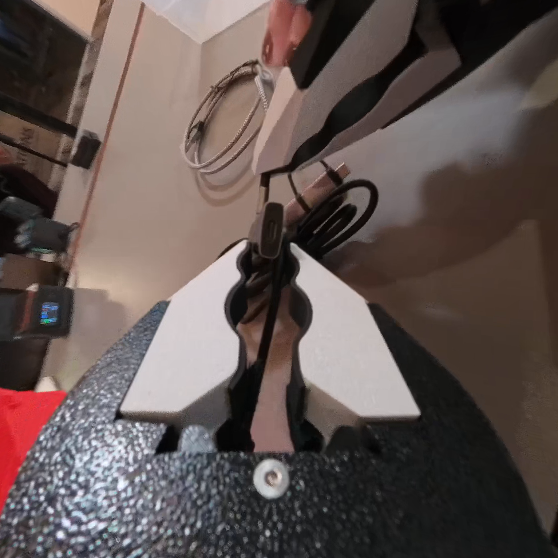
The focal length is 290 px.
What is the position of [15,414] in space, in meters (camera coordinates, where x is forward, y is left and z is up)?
(0.225, 0.208, -0.106)

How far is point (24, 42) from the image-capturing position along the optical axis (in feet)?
9.072

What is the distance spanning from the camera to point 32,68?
2.855 metres

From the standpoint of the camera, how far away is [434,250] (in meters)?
0.161

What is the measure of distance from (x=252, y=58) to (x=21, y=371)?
2.121 ft

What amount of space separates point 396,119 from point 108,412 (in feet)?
0.544

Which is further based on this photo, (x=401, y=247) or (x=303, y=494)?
(x=401, y=247)

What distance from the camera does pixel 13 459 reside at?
0.266 metres

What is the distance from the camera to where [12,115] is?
2897 mm

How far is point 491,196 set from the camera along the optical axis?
14.9 centimetres

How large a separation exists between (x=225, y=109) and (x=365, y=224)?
0.205 metres

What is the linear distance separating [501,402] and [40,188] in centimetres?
222.2

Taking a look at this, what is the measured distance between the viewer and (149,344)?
0.078m

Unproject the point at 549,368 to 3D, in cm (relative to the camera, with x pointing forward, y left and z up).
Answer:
(12.8, -11.3, -3.7)

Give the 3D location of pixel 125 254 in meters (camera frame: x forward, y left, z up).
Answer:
(0.368, 0.198, 0.032)

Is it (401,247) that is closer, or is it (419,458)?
(419,458)

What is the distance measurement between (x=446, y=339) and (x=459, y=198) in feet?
0.244

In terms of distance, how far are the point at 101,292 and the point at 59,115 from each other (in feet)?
12.883

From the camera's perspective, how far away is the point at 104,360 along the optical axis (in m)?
0.073

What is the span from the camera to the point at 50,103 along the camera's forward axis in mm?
3032
